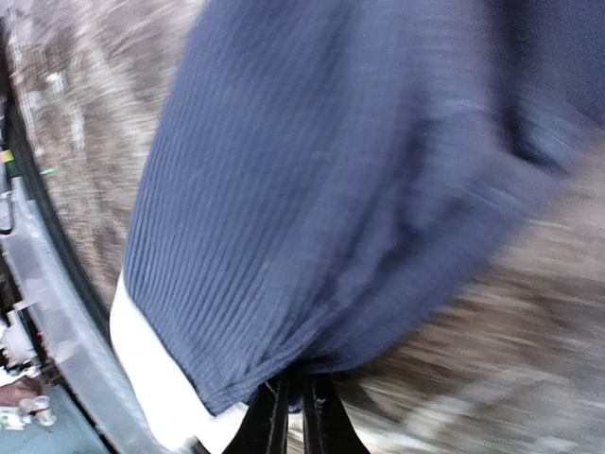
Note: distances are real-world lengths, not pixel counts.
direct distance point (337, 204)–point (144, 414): 25.0 centimeters
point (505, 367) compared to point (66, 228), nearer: Point (505, 367)
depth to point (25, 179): 23.5 centimeters
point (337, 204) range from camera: 6.8 centimeters
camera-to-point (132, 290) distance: 13.7 centimeters
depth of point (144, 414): 21.3 centimeters
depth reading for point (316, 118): 6.5 centimeters
